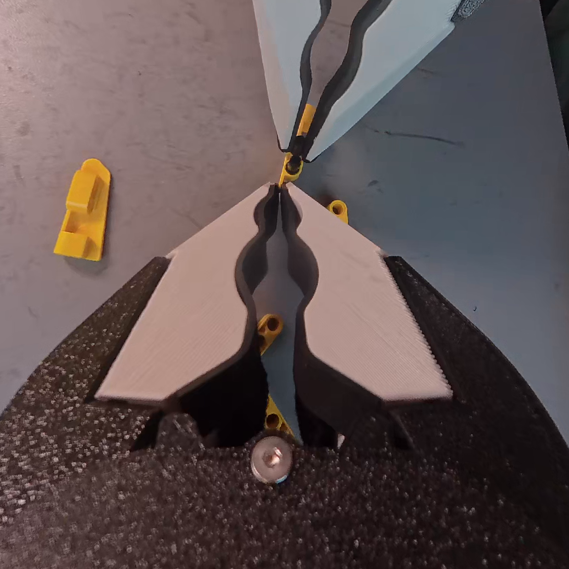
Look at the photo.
- Between the surface at 312,328 and the surface at 18,379, how far is it (centimetres)? No need to be exact. Write numbers in words.
- Eleven centimetres.
- Report the point-to-point distance between the surface at 252,57 and the surface at 57,180. Answer in centimetres. No need to be exact. Write numbers in words.
- Ten centimetres.
- closest to cam between the surface at 58,535 and the surface at 252,57?
- The surface at 58,535.
- If I'm looking through this camera, how far away is the surface at 57,180 (centimetres)? No need to be exact. Write numbers in words.
- Fourteen centimetres.
- Please verify whether the lens is less than 7 centimetres from the surface at 18,379. Return a boolean.
- False
- Estimate, in the real 3D scene, the distance from the surface at 423,21 to the surface at 58,535. Answer in centimetres. No need to be exact. Write numbers in words.
- Thirteen centimetres.
- Range to the surface at 312,328 (centimetres)? No need to be exact. Write numbers in words.
- Eight centimetres.
- Depth reading at the surface at 423,21 (centimetres)? No need to be exact. Write numbers in words.
- Ten centimetres.
